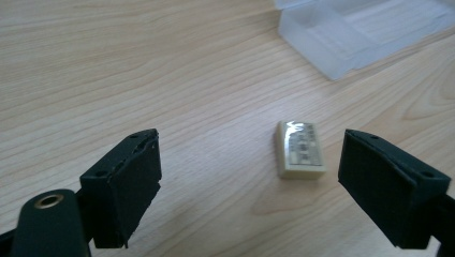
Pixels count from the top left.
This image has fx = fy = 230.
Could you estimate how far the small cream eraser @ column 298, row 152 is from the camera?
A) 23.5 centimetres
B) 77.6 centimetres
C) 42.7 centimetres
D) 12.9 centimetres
D
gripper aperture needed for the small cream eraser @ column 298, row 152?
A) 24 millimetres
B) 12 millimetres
A
